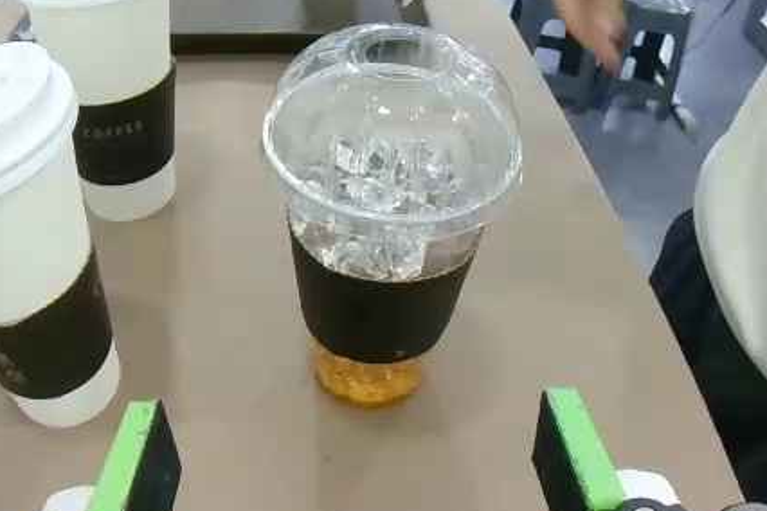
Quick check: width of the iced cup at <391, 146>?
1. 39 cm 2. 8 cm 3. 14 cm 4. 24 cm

2

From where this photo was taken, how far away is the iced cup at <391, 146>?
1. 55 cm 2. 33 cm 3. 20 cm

3

